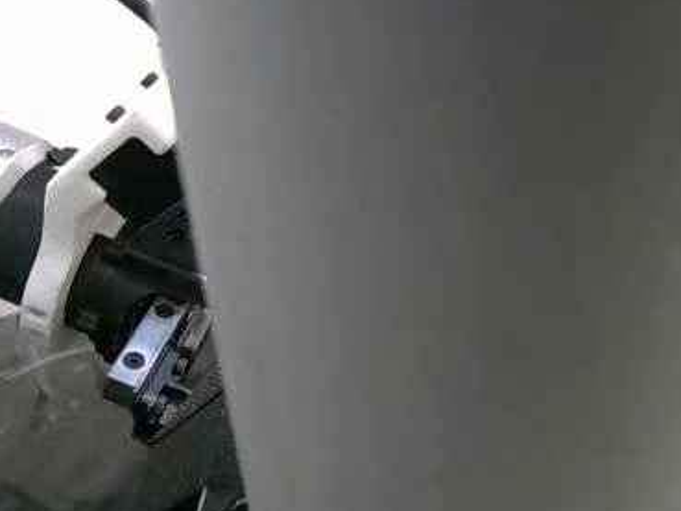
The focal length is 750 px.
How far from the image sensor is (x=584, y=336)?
4.8 cm

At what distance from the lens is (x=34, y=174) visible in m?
0.24

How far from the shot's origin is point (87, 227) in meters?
0.21

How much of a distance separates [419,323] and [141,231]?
17.9 cm

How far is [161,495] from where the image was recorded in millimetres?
72

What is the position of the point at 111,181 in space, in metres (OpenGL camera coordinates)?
(-0.063, 0.021, -0.212)

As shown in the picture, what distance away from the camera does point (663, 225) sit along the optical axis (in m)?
0.04

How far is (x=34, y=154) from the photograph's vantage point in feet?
0.80

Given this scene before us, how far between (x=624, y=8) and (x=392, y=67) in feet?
0.04

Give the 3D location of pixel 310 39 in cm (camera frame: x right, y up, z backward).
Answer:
(-0.2, 1.4, -4.6)

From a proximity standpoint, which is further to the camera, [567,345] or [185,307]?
[185,307]

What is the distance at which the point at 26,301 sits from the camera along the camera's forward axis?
220 millimetres

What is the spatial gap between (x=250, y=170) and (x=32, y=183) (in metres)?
0.21

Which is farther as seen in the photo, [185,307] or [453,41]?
[185,307]

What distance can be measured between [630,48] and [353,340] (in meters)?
0.03

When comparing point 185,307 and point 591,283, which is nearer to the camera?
point 591,283

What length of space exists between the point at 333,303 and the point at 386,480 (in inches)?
0.59

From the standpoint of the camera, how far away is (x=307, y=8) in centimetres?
4.5

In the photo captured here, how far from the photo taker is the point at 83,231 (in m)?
0.21

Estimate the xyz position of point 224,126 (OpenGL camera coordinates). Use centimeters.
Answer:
(-0.8, 0.9, -5.4)

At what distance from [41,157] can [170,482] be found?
0.19m
